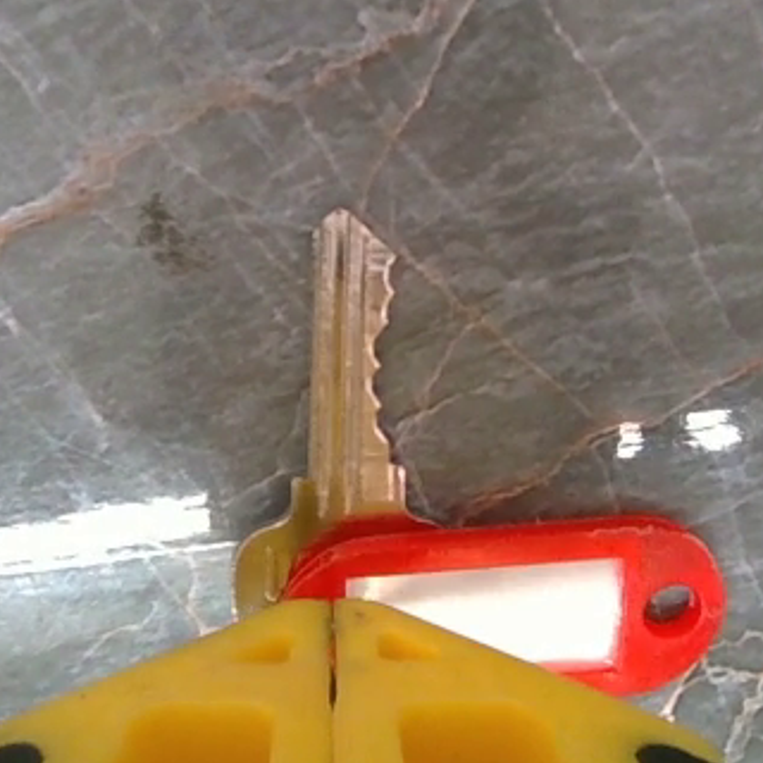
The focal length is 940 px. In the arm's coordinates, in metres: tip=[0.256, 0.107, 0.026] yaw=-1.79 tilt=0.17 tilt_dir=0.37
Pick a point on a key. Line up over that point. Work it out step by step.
Key: at (356, 485)
Going straight down, the gripper lands at: (346, 596)
Gap right in the picture ~ 0.001 m
Gap up in the picture ~ 0.011 m
Picture right, in the arm's axes = (cos(yaw), sin(yaw)) = (cos(-1.79), sin(-1.79)) = (-0.217, -0.976)
Picture up, in the arm's axes = (-sin(yaw), cos(yaw)) = (0.976, -0.217)
Move = gap right * picture right + gap up * picture up = 0.001 * (-0.217, -0.976) + 0.011 * (0.976, -0.217) = (0.011, -0.003) m
Target = tip + move = (0.256, 0.107) + (0.011, -0.003) = (0.267, 0.104) m
Length of the move = sqrt(0.011**2 + (-0.003)**2) = 0.011 m
Already lined up (within 0.02 m)? 0.011 < 0.02, so yes
